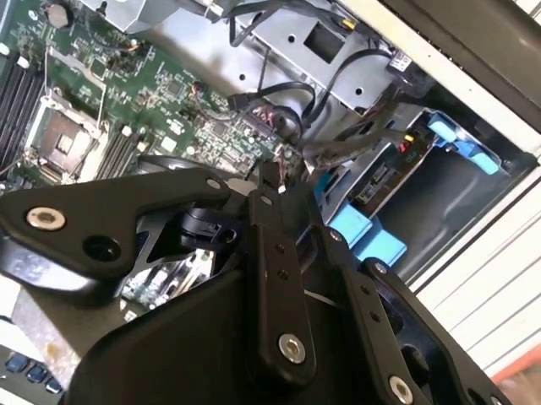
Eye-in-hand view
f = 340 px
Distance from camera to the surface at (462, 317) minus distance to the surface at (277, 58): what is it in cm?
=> ~8.5 cm
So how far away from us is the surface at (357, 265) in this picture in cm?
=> ~11.4 cm
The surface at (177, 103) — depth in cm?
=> ~33.6 cm
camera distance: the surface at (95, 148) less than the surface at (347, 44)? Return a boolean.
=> false
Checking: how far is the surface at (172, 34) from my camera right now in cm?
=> ~32.6 cm
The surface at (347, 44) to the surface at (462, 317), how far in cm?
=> ~36.1 cm
